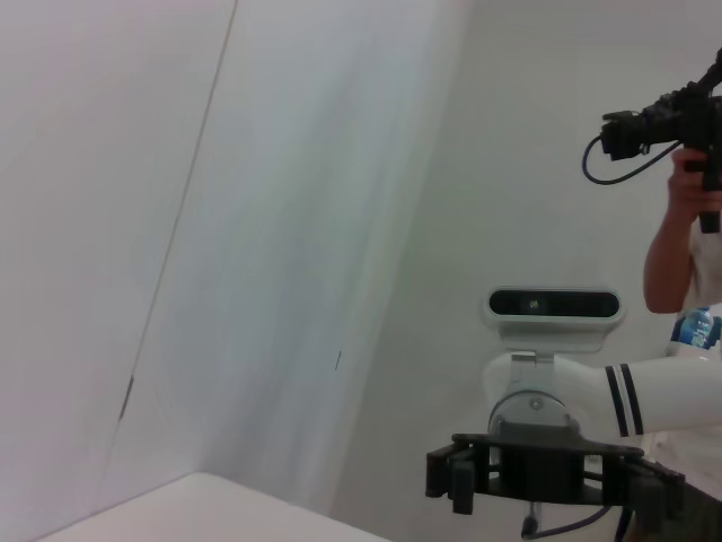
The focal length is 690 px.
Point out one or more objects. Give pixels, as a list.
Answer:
- person [688,250]

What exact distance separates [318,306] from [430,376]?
61.0cm

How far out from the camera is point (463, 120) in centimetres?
168.2

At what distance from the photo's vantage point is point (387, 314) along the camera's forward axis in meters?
1.710

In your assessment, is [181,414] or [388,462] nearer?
[181,414]

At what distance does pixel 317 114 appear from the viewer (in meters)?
0.925

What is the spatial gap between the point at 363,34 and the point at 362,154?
0.692 feet

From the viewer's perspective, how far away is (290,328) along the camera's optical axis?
3.520ft

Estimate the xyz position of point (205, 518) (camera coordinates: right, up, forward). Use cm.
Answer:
(-16.6, -27.5, 77.8)

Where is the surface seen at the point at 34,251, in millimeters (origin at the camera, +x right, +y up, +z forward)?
(-231, 17, 502)

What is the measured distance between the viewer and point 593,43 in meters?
1.633

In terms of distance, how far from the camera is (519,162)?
1665 mm

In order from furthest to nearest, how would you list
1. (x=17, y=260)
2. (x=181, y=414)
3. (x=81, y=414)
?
(x=181, y=414), (x=81, y=414), (x=17, y=260)

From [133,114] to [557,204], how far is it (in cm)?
127.6

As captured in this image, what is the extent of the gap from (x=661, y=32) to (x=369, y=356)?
1.019 m

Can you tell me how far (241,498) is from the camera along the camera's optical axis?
864mm

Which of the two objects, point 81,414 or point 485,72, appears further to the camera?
point 485,72

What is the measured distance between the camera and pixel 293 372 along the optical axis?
114.8 centimetres
